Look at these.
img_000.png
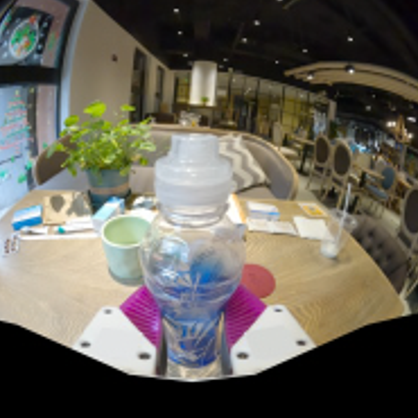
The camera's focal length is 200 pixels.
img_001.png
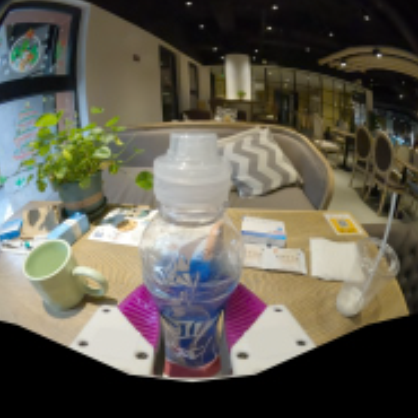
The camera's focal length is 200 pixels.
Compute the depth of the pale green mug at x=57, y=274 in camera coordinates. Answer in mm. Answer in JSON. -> {"estimate_mm": 199}
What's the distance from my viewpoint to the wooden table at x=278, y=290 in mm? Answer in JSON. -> {"estimate_mm": 290}
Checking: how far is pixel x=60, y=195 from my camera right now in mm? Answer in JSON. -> {"estimate_mm": 407}
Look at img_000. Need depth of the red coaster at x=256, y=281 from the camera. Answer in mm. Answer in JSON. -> {"estimate_mm": 358}
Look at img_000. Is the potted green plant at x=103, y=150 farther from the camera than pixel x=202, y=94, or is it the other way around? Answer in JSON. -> {"estimate": "pixel x=202, y=94"}
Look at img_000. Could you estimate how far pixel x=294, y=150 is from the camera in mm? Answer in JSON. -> {"estimate_mm": 4698}
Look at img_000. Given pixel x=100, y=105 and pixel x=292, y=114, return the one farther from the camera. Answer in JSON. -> {"estimate": "pixel x=292, y=114"}
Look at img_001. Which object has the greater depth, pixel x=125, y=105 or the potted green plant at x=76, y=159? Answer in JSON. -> {"estimate": "pixel x=125, y=105"}
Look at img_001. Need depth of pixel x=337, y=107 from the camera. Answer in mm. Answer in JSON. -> {"estimate_mm": 4622}
